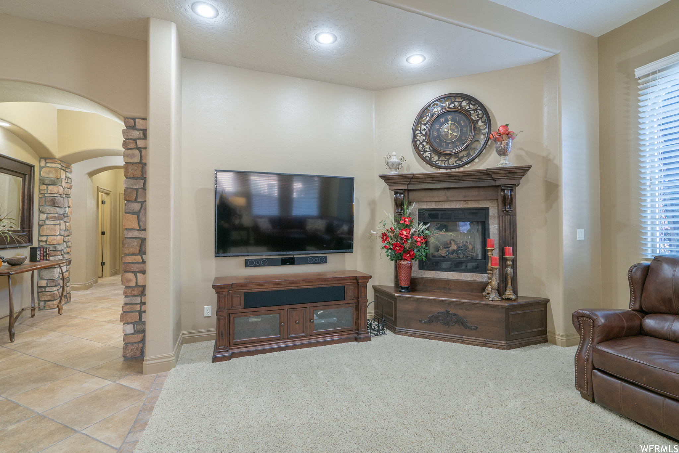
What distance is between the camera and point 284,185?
3.36m

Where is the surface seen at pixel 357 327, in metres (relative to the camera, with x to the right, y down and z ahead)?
(0.18, 1.04, 3.22)

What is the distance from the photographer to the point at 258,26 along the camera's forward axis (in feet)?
8.85

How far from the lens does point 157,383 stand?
92.3 inches

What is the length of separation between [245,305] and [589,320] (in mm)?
2621

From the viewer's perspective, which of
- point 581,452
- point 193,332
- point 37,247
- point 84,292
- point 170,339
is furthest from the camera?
point 84,292

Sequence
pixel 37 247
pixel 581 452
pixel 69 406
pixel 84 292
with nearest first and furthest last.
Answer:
pixel 581 452
pixel 69 406
pixel 37 247
pixel 84 292

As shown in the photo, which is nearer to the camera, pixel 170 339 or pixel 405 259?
pixel 170 339

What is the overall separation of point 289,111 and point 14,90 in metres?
2.42

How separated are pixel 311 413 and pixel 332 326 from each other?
122cm

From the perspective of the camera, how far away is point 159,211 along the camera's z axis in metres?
2.56

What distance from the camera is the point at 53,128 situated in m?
4.50

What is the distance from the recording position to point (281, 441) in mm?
1683

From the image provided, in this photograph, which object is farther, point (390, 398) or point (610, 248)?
point (610, 248)

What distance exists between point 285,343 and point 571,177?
10.7ft

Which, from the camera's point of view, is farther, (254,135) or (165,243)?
(254,135)

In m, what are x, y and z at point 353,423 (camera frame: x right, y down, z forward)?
(0.08, 1.15, 1.85)

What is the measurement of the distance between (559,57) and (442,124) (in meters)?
1.24

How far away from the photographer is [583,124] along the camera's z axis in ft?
10.7

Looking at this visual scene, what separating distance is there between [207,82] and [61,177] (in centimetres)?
309

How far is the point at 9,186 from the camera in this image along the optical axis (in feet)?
12.6

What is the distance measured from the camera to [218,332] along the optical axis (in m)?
2.75

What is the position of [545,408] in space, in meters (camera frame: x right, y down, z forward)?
(1.31, 1.15, 2.01)
